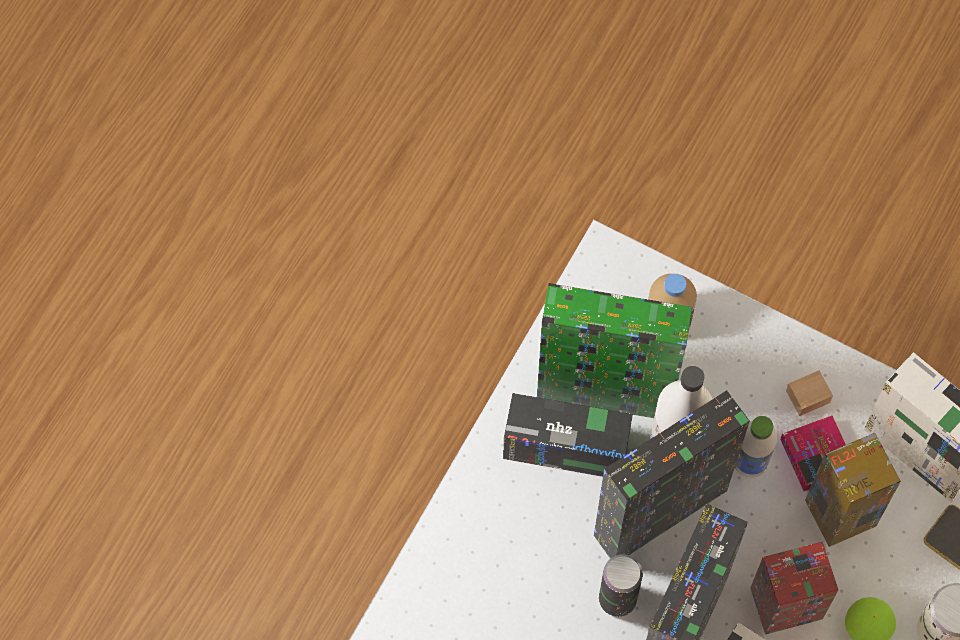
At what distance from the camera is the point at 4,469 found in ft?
13.871

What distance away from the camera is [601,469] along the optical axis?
3.290 meters

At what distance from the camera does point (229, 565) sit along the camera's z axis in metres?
4.162

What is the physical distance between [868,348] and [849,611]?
118.2cm

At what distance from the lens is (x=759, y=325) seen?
340.5cm

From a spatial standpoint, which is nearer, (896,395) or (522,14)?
(896,395)

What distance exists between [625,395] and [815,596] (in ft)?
1.310

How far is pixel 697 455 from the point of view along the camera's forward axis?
301.9 centimetres

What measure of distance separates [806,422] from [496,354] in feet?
3.467

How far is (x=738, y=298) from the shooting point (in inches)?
134.68

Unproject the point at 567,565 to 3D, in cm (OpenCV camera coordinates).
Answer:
(12.2, 34.2, 327.2)

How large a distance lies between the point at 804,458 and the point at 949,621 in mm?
318

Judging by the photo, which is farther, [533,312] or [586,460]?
[533,312]

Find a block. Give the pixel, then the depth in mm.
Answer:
(809,393), 3333 mm

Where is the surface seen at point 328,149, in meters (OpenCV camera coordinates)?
(-0.288, -0.324, 4.463)

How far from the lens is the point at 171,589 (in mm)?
4146

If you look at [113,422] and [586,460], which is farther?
[113,422]

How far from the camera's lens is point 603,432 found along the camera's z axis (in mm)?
3245
